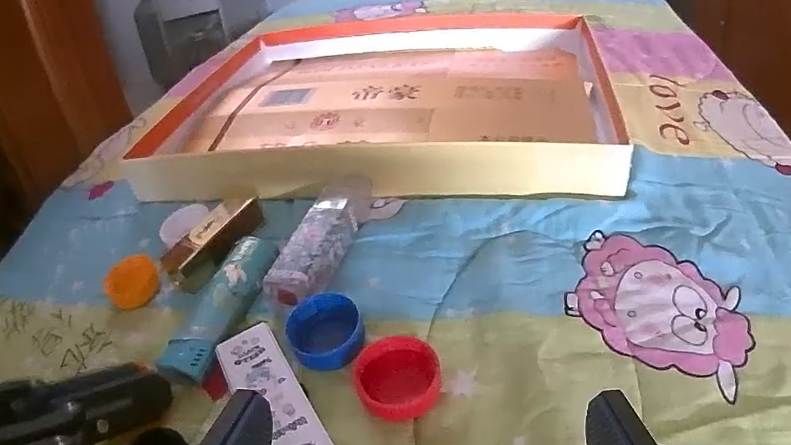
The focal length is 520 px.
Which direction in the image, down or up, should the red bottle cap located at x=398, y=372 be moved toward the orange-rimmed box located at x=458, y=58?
Up

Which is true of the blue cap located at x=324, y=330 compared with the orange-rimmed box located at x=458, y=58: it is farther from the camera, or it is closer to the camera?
Closer

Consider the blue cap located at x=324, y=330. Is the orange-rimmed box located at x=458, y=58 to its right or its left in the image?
Right

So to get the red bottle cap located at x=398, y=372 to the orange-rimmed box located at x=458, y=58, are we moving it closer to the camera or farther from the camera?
Farther

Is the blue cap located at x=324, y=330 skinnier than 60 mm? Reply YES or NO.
YES

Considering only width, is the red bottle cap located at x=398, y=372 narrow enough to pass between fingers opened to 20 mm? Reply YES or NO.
NO

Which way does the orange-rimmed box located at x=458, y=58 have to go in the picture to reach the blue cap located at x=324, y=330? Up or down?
Down

